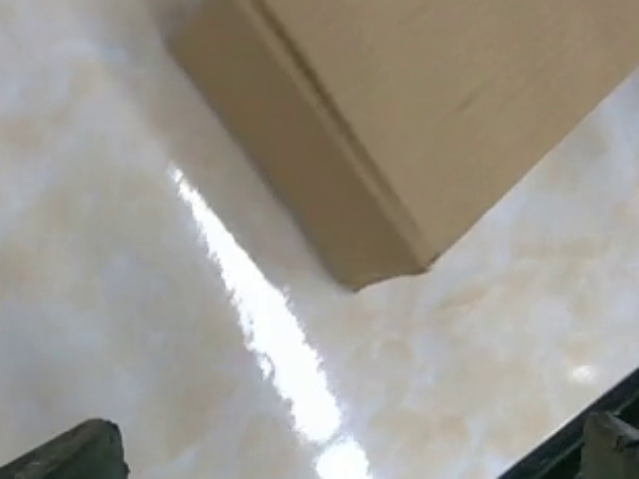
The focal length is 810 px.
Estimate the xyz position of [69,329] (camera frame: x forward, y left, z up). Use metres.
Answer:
(0.225, 0.070, -0.025)

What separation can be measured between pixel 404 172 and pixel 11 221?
107 millimetres

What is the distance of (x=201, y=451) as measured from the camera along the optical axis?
0.239 m

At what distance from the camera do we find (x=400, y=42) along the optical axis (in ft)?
0.727

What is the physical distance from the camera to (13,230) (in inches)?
8.74

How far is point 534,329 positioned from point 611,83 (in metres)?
0.094

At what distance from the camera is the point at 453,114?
228mm

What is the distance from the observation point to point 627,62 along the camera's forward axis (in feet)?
0.858

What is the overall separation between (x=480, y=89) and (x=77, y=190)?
0.383 feet

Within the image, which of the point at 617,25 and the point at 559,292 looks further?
the point at 559,292

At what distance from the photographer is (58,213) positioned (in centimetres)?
22.8

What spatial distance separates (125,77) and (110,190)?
3.3cm

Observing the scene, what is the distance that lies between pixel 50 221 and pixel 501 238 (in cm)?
15.8

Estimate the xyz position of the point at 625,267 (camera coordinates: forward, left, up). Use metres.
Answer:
(0.326, -0.125, -0.012)

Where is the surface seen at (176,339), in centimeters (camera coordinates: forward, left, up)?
(23.9, 4.2, -3.0)

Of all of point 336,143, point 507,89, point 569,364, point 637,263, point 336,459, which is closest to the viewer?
point 336,143

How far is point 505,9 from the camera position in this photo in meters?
0.240

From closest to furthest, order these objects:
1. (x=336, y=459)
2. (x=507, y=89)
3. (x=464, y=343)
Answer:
(x=507, y=89), (x=336, y=459), (x=464, y=343)

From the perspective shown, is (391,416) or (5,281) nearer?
(5,281)

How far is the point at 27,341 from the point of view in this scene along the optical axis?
0.220 meters

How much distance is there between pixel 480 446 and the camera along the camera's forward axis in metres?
0.286

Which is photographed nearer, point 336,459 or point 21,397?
point 21,397

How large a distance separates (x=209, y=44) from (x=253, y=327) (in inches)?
3.29
